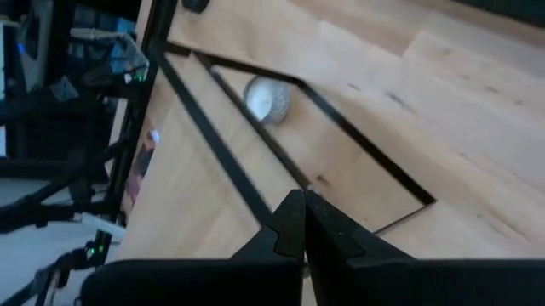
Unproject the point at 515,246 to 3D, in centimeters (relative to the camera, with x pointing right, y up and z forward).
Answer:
(17.3, -6.7, 19.9)

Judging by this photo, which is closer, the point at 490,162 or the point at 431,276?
the point at 431,276

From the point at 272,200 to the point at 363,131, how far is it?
0.508 ft

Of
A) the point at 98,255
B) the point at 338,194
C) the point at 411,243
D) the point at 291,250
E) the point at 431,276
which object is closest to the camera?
the point at 431,276

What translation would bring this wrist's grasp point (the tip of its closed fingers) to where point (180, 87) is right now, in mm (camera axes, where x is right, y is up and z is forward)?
(-74, 62, 70)

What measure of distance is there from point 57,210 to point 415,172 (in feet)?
2.684

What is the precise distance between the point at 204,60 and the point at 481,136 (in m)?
0.226

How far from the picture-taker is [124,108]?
2.480 ft

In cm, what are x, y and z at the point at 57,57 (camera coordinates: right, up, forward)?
(-64.1, 28.2, 79.1)

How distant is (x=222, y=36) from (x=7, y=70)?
302.7 centimetres

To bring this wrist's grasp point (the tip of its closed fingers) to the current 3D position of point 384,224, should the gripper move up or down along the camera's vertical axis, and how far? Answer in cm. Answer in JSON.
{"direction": "down", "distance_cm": 5.0}

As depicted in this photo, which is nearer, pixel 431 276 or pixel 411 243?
pixel 431 276

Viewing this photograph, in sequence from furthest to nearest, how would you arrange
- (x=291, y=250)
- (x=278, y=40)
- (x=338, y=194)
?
1. (x=278, y=40)
2. (x=338, y=194)
3. (x=291, y=250)

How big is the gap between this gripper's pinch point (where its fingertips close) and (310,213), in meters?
0.025

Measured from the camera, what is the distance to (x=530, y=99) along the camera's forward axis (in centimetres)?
19.3

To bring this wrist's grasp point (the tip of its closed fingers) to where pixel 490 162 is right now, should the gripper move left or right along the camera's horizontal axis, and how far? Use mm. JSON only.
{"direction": "right", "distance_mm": 152}

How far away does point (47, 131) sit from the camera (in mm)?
2455

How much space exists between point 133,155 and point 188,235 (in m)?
0.565

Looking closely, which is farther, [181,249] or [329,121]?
[329,121]

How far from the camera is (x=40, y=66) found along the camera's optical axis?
778mm

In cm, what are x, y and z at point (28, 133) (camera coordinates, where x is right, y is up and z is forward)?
(-216.3, 18.5, 236.1)

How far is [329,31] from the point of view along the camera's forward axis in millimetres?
305

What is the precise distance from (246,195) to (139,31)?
728 millimetres

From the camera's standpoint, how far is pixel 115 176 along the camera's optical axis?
0.767 metres

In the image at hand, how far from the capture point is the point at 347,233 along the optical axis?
0.226 ft

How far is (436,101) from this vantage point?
0.234 m

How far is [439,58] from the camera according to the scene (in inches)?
9.10
